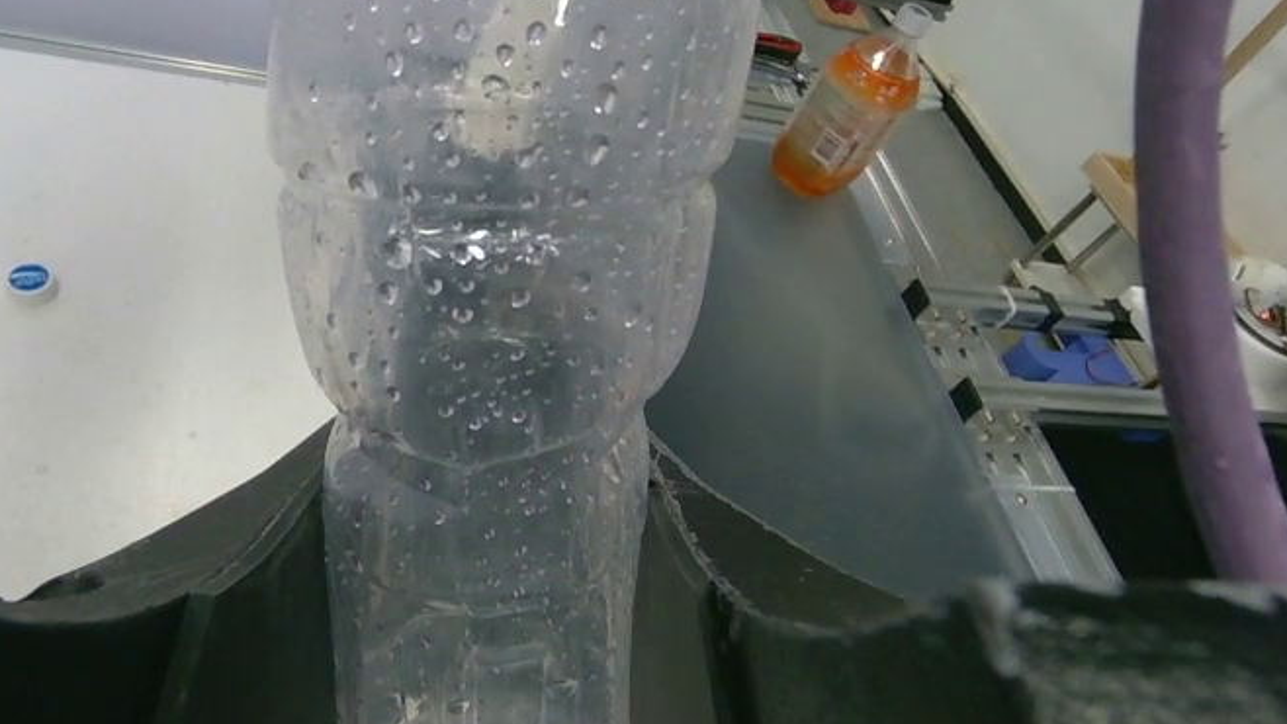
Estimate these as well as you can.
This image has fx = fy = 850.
- Is a finger opening of 3.8 centimeters wide enough for the orange bottle? True or false?
= False
- Please state how far the orange bottle located at x=865, y=90 has to travel left/right, up/down and forward/back, in directions relative to the camera, to get to the white cap located at x=910, y=22. (in cm) Positive means right and down and forward.
= 4.3, -6.5, 0.0
